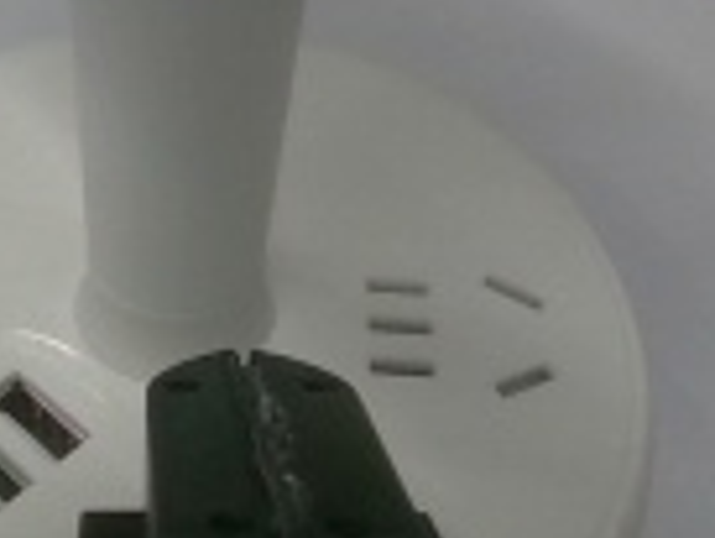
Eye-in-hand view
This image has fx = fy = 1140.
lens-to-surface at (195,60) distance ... 0.102 meters
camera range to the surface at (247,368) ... 0.112 meters
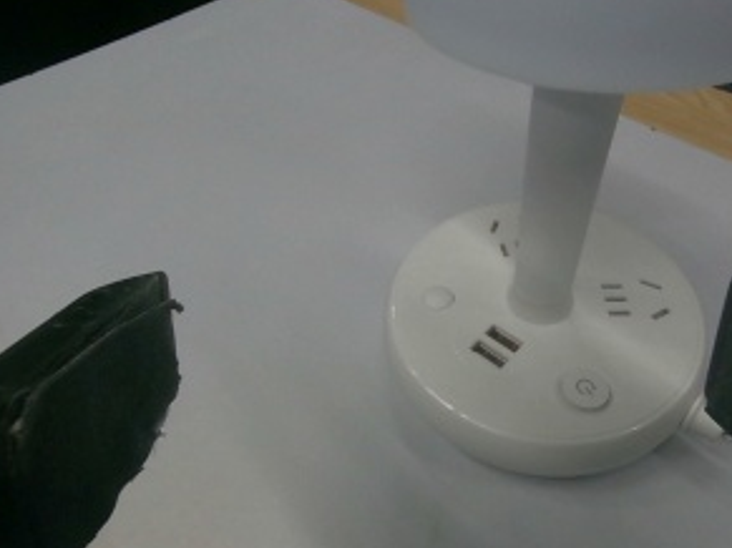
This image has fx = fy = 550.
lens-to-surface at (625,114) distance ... 0.352 meters
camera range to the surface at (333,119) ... 0.355 meters
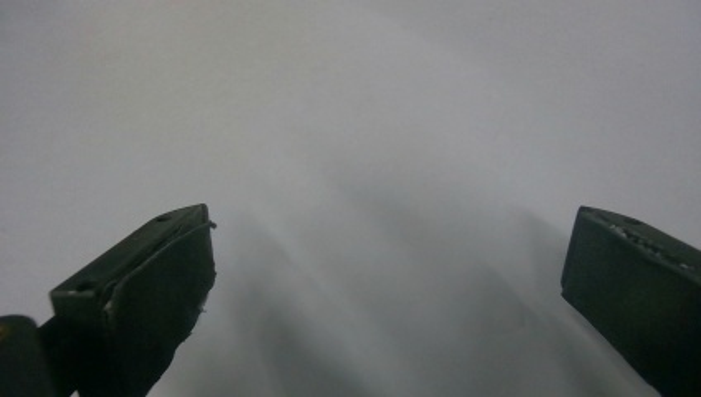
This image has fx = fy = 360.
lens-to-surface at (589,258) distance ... 0.080 meters
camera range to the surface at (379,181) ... 0.133 meters
